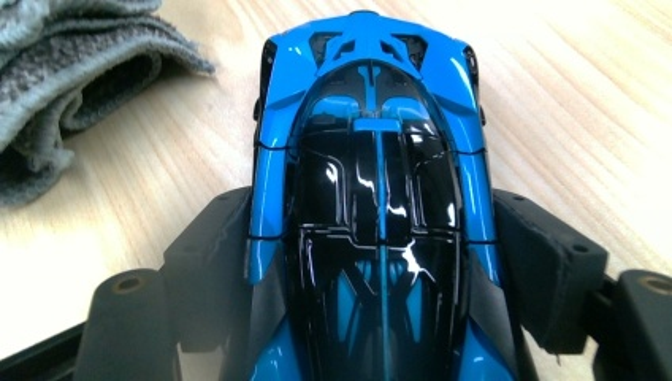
Question: At which pixel can you see the car, and how far away, in inches?
Answer: (373, 159), 3.0 inches

Question: Give the pixel coordinates of the cloth.
Answer: (72, 64)

